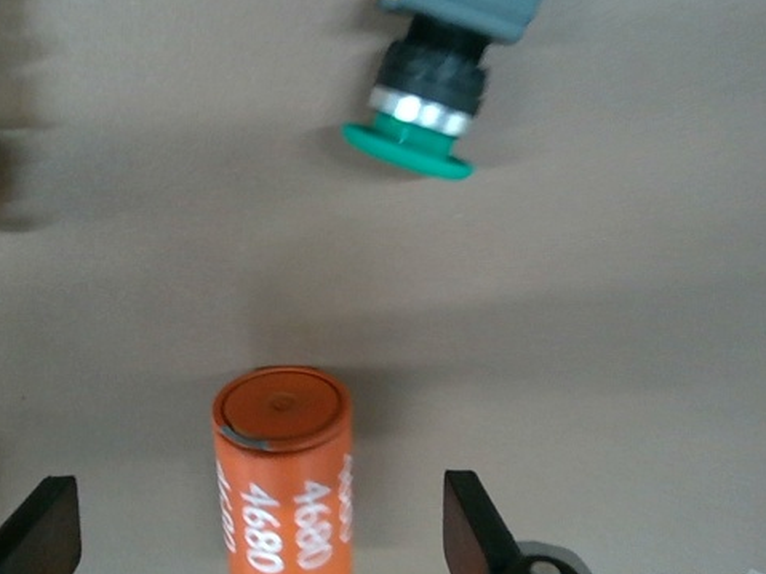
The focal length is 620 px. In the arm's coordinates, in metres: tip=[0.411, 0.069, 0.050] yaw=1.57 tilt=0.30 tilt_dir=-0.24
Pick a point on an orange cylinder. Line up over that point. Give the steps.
Orange cylinder: pixel (283, 418)
Going straight down, the gripper lands at: (278, 412)
Error right in the image ~ 0.001 m
Error up in the image ~ -0.003 m
Image right, in the arm's axes = (cos(yaw), sin(yaw)) = (cos(1.57), sin(1.57)) = (0.001, 1.000)
Image up, in the arm's axes = (-sin(yaw), cos(yaw)) = (-1.000, 0.001)
Move = error right * image right + error up * image up = 0.001 * (0.001, 1.000) + (-0.003) * (-1.000, 0.001) = (0.003, 0.001) m
Target = tip + move = (0.411, 0.069) + (0.003, 0.001) = (0.414, 0.070) m
Distance to move = sqrt(0.003**2 + 0.001**2) = 0.003 m
Lined up before moving (within 0.02 m)? 0.003 < 0.02, so yes
